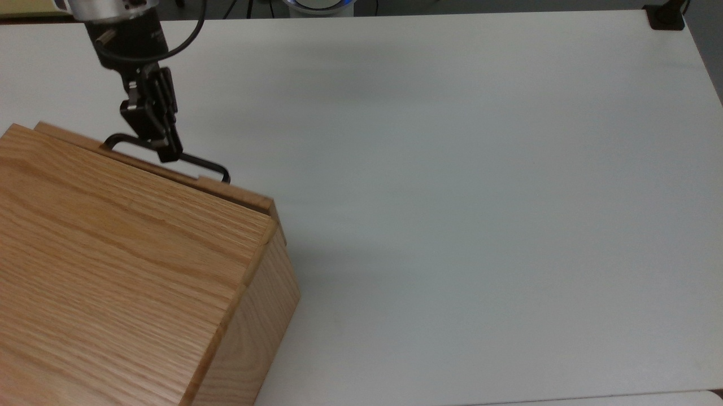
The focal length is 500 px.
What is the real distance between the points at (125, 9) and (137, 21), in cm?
2.7
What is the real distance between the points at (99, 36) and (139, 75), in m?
0.052
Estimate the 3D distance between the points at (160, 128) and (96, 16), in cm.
13.0
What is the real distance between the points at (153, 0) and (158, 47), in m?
0.048
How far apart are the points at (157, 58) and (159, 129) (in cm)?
7.8
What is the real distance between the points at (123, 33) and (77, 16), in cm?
4.5
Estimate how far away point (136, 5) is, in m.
0.509
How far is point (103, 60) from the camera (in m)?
0.537
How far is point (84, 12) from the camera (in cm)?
49.9
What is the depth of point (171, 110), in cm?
62.7
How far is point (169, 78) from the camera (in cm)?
63.8
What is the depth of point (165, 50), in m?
0.559
